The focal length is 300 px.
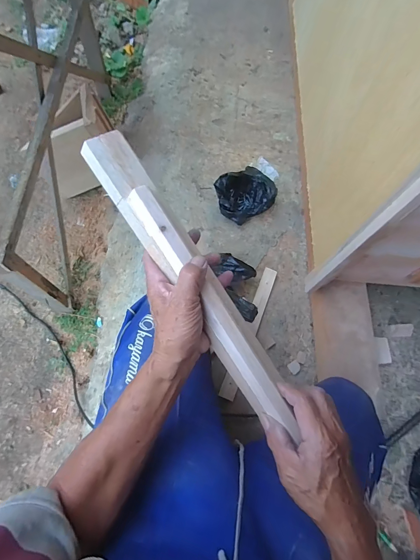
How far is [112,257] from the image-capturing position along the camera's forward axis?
867 mm

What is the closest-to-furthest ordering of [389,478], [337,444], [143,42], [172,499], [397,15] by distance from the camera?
[337,444]
[172,499]
[397,15]
[389,478]
[143,42]

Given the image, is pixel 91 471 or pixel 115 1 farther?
pixel 115 1

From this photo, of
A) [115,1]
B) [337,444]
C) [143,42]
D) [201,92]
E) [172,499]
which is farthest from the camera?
[115,1]

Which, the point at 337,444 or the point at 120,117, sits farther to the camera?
the point at 120,117

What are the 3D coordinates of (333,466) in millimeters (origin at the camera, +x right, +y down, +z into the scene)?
(121, 183, 291)

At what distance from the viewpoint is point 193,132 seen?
38.79 inches

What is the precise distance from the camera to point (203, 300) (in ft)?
1.082

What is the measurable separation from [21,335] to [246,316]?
2.024 ft

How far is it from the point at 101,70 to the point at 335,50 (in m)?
0.771

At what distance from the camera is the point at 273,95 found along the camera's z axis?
1.089 meters

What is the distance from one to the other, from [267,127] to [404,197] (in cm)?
74.4

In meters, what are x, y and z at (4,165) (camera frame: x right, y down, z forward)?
(-0.708, -0.394, 1.019)

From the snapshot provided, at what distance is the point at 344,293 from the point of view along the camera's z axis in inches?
28.92

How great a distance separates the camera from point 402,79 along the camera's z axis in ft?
1.564

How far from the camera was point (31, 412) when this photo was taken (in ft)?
2.443

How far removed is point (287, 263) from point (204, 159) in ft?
1.410

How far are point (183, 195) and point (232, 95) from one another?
468mm

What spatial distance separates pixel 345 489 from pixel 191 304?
0.235m

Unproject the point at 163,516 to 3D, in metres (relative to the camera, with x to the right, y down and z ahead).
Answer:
(-0.054, 0.278, 0.348)

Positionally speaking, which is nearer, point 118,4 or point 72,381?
point 72,381

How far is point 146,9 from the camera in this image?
1303mm

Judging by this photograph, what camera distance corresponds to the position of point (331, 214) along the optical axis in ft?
2.221
